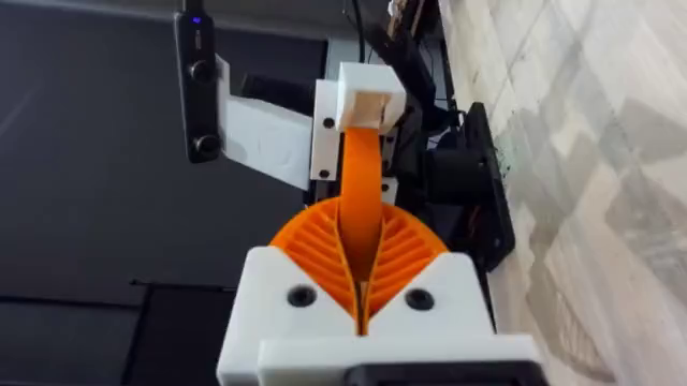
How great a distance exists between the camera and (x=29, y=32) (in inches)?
118.75

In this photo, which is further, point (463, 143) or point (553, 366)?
point (463, 143)

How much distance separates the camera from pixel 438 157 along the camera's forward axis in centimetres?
43.1

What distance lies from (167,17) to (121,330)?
248.0cm

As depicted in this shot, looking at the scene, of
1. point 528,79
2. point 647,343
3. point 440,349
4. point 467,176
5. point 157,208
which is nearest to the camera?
point 440,349

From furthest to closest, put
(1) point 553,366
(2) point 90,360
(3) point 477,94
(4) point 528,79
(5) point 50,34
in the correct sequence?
(5) point 50,34 → (2) point 90,360 → (3) point 477,94 → (4) point 528,79 → (1) point 553,366

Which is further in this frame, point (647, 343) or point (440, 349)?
point (647, 343)

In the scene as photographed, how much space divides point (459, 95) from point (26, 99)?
3.218 metres

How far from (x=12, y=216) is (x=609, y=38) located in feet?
9.616

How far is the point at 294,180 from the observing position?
12.46 inches

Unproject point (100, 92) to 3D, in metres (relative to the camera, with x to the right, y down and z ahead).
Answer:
(-1.735, -0.667, 2.748)

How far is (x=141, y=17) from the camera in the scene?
3.180 m

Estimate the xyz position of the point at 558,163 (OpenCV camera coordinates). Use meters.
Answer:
(0.172, -0.020, 0.319)

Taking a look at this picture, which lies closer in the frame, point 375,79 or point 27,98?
point 375,79

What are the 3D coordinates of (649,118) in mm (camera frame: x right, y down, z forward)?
(180, -41, 234)

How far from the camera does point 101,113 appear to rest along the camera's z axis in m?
2.662

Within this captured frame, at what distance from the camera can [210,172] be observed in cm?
248.5

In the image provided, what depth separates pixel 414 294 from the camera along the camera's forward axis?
0.116 m

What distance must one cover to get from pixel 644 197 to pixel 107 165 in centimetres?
279.4

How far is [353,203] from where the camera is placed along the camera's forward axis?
0.158 meters

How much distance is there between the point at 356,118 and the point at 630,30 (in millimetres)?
194

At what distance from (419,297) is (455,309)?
0.011 metres

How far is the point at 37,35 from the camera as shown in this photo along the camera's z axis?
2.999 meters
